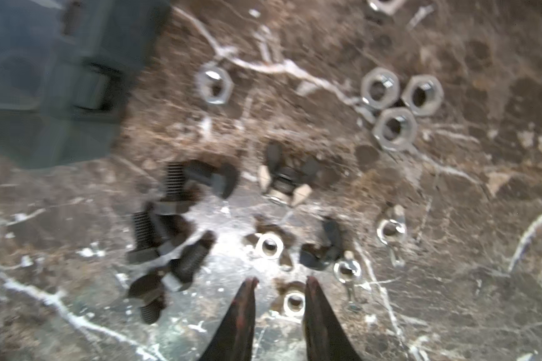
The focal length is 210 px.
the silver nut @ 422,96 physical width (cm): 2.2
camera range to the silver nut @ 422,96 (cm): 13.1
